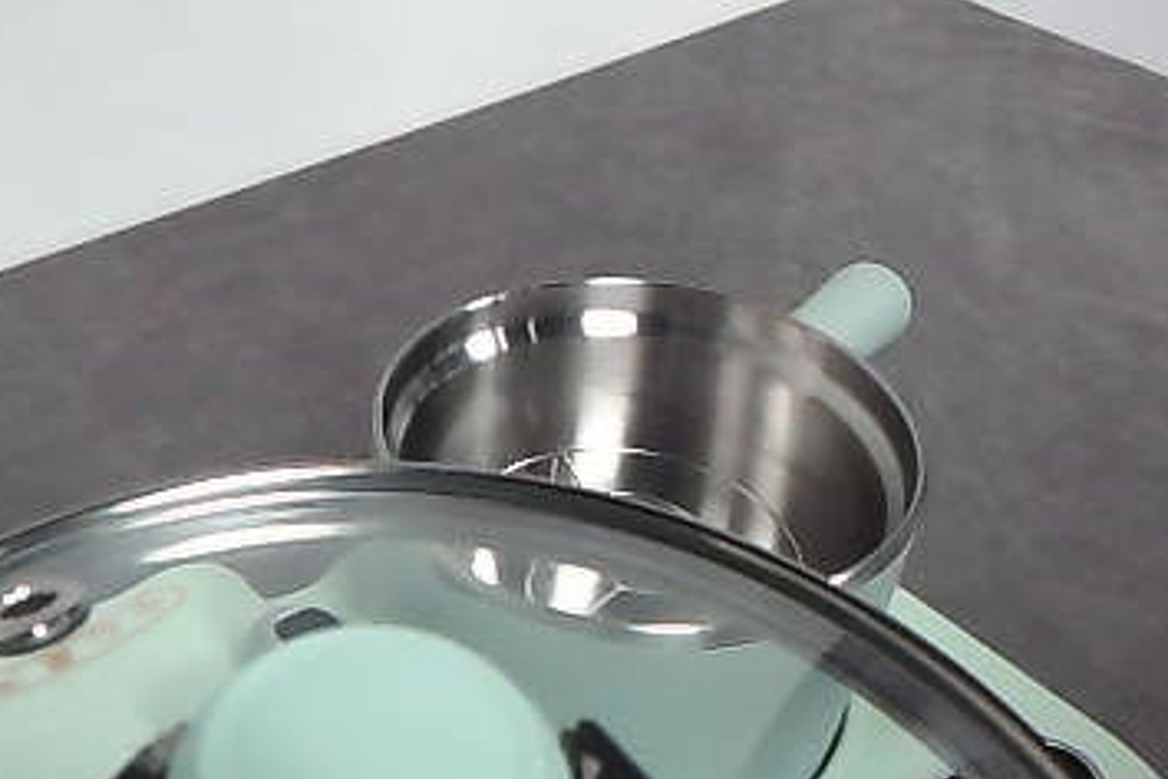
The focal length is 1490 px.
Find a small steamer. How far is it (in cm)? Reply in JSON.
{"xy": [648, 427], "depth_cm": 49.2}
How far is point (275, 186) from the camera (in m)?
0.840
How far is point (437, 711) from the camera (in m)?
0.112
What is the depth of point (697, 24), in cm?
100.7
